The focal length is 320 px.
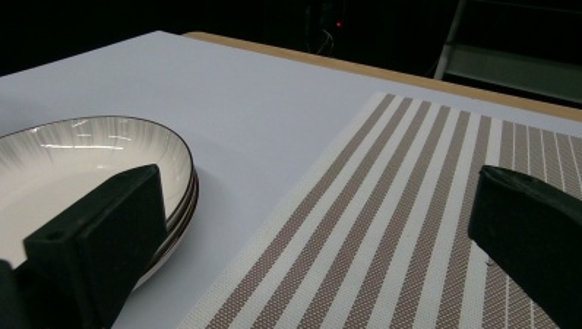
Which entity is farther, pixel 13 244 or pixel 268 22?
pixel 268 22

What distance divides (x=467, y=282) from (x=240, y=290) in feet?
0.472

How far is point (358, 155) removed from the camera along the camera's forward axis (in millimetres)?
309

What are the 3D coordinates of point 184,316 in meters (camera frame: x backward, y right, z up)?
(-0.185, -0.062, -0.089)

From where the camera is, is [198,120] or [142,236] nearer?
[142,236]

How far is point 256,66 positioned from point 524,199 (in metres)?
0.452

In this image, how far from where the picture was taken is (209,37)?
0.679 meters

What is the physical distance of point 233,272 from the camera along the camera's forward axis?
0.682 feet

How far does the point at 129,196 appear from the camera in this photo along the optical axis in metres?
0.071

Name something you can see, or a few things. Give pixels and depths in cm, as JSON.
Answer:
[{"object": "plates", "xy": [67, 170], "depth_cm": 26.6}, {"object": "placemat", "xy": [388, 208], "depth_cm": 25.4}]

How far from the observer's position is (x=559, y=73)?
4.351 feet

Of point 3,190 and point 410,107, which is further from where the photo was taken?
point 410,107

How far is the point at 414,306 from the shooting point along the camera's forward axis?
0.190m

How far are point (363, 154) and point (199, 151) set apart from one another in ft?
0.526

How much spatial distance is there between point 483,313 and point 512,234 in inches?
5.69

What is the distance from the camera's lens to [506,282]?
0.203m

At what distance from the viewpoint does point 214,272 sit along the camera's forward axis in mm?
208

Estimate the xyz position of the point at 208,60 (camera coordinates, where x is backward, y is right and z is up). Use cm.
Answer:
(-49.8, -13.0, 16.4)
